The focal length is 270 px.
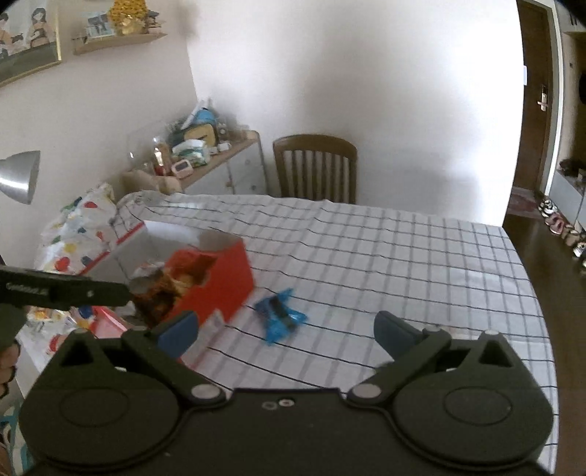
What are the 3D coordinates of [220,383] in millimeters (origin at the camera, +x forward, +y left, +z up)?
(333, 91, -184)

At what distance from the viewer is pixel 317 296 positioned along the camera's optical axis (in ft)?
1.465

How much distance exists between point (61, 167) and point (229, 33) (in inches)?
38.48

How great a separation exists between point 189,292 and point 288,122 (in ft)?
3.682

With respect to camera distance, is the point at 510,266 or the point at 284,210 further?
the point at 284,210

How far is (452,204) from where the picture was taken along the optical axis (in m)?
1.130

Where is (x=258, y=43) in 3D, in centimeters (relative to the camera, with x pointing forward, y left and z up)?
(100.8, 13.4, 96.1)

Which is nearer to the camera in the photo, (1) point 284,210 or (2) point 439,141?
(1) point 284,210

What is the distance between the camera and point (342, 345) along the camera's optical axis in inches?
14.26

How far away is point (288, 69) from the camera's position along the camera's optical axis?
1054 mm

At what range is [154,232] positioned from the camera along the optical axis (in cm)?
54.0

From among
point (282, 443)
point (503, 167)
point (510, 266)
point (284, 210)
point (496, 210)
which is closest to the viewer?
point (282, 443)

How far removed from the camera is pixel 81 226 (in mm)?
614

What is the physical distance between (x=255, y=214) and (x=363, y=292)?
1.189ft

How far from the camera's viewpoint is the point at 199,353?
364 mm

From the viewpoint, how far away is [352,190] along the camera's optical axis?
116.5cm

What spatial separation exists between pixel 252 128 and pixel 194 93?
0.407 meters

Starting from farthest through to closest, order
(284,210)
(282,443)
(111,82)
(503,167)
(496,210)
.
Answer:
(496,210) → (503,167) → (111,82) → (284,210) → (282,443)

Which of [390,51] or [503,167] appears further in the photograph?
[503,167]

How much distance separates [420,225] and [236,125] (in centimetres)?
112.4

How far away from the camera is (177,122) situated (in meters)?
1.173

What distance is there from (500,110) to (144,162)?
1.496 meters

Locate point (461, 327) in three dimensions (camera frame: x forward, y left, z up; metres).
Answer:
(0.341, -0.266, -0.121)
